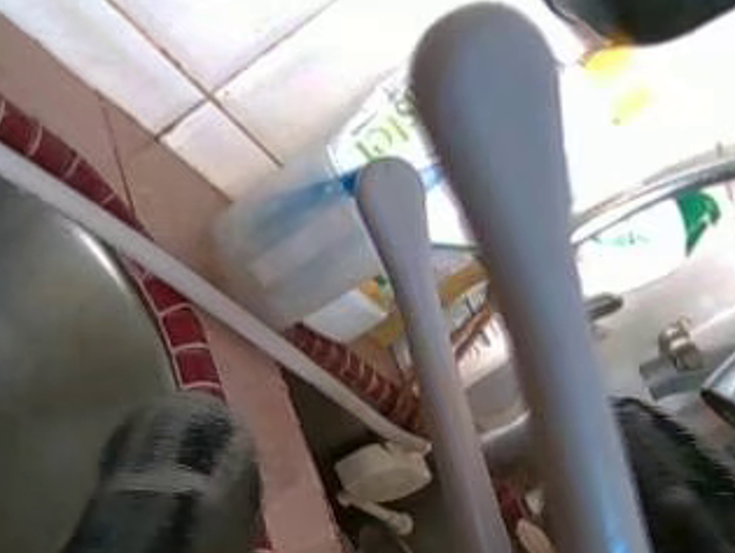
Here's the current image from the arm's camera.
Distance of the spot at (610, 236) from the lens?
The spot at (610, 236) lies at roughly 0.661 m from the camera.
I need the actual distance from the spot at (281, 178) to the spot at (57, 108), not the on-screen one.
Straight-line distance, the spot at (281, 178) to the spot at (57, 108): 0.106 m.
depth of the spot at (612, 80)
The spot at (612, 80) has a depth from the camera of 0.522 m.
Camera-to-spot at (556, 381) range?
Seen from the camera, the spot at (556, 381) lies at a depth of 0.071 m.
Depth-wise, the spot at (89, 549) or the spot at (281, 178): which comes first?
Between the spot at (89, 549) and the spot at (281, 178), the one closer to the camera is the spot at (89, 549).
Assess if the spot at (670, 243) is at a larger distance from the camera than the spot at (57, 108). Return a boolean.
True
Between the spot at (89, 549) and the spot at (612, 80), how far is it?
The distance of the spot at (612, 80) from the spot at (89, 549) is about 0.492 m.
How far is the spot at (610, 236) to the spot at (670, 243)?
The direct distance between the spot at (610, 236) and the spot at (670, 243) works out to 0.040 m.
